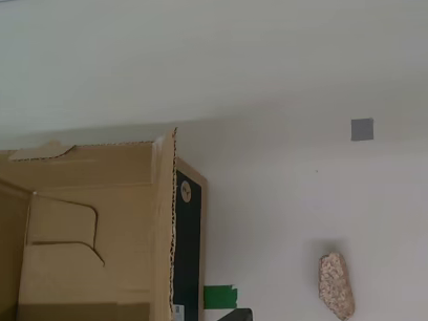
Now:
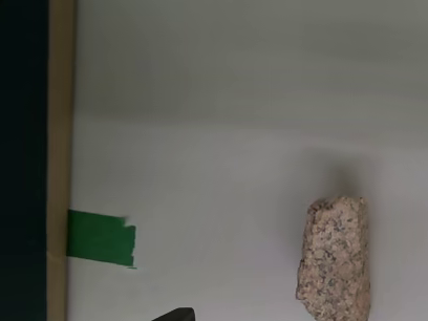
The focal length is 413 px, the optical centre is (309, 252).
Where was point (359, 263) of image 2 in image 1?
[344, 280]
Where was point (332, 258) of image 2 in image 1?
[332, 277]
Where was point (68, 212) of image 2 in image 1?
[204, 287]
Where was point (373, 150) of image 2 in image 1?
[343, 235]
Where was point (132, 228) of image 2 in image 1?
[235, 289]
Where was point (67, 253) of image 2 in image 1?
[204, 307]
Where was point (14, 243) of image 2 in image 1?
[190, 295]
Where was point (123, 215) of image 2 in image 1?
[230, 284]
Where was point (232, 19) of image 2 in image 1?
[275, 192]
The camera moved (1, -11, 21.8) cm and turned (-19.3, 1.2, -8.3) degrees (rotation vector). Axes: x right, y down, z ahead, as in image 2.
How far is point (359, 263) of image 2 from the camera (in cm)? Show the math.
Same point in image 1: (344, 280)
Lens distortion: small
Corrected for the turn = (344, 280) rotated by (19.3, -1.2, 8.3) degrees = (342, 143)
Parallax in y = 143 - 263 = -120 px
Pixels from centre = 143 - 252 = -109 px
Depth = (focal length * move down - pixels from centre * move ahead) / parallax = (413 * (-11) - (-109) * 21.8) / (-120) = (-4543 - (-2376.2)) / (-120) = -2166.8 / (-120) = 18.1 cm
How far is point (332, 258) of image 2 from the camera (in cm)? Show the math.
Same point in image 1: (332, 277)
Lens distortion: small
Corrected for the turn = (332, 277) rotated by (19.3, -1.2, 8.3) degrees = (330, 138)
Parallax in y = 138 - 258 = -120 px
Pixels from centre = 138 - 252 = -114 px
Depth = (focal length * move down - pixels from centre * move ahead) / parallax = (413 * (-11) - (-114) * 21.8) / (-120) = (-4543 - (-2485.2)) / (-120) = -2057.8 / (-120) = 17.1 cm
